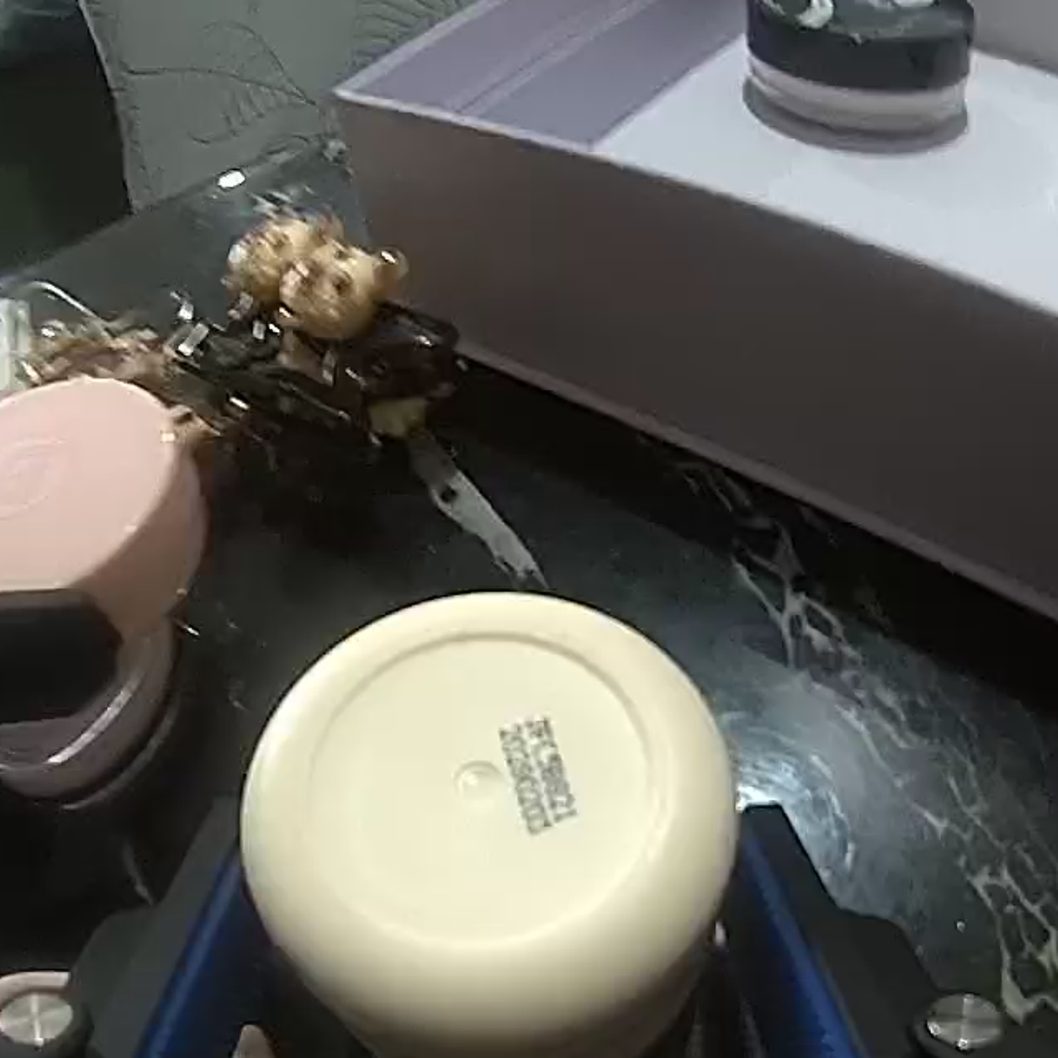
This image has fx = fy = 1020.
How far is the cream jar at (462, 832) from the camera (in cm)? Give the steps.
Actual size ≈ 5.1 cm
Endpoints: (250, 768), (718, 911)
Size in pixels = sqrt((718 - 250)^2 + (911 - 768)^2) = 489 px
Distance from the camera = focal length * actual size / size in pixels = 1020 * 5.1 / 489 = 10.6 cm
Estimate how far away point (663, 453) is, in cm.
19.5
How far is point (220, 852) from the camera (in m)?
0.105
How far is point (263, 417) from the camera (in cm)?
18.7
